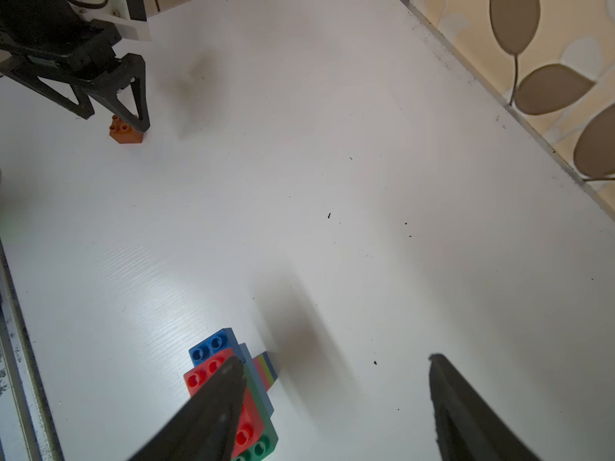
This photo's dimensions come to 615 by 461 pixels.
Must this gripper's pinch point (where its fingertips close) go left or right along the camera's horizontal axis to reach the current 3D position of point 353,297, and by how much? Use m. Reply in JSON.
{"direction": "right", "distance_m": 0.050}

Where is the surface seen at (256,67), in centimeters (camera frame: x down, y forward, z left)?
(-24.9, 42.9, 8.2)

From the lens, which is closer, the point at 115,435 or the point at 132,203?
the point at 115,435

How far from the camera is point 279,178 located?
372 mm

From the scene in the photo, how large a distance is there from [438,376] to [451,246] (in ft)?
0.948

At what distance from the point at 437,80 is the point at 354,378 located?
0.441 meters

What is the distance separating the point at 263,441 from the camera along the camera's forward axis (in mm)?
204

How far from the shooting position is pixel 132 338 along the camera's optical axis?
0.325 meters

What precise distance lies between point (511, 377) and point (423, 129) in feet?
1.080

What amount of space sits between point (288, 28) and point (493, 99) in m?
0.365

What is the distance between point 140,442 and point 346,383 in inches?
8.92

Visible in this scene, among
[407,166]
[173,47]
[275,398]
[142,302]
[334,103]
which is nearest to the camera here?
[275,398]

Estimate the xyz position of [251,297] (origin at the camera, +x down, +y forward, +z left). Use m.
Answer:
(0.077, 0.329, 0.067)

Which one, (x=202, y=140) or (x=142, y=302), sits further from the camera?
(x=202, y=140)

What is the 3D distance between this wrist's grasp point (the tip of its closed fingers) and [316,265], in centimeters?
24.0

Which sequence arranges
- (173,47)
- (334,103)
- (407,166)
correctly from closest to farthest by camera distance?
1. (407,166)
2. (334,103)
3. (173,47)

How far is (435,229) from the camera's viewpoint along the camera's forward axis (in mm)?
340

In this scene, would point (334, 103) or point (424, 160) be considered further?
point (334, 103)

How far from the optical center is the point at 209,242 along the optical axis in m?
0.351

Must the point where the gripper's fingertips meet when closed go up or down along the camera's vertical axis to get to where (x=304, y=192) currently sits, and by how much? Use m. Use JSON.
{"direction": "up", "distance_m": 0.100}

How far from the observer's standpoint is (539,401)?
277 millimetres

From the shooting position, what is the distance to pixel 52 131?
411mm

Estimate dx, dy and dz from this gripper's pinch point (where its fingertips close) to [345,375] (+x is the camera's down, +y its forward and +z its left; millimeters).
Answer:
(107, 203, -36)

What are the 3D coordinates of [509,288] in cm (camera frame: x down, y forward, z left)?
(7.1, 31.3, -26.4)

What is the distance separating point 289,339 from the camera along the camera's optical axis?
0.312 m

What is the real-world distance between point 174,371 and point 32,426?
0.483 feet

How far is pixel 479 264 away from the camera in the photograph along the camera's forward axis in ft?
1.063
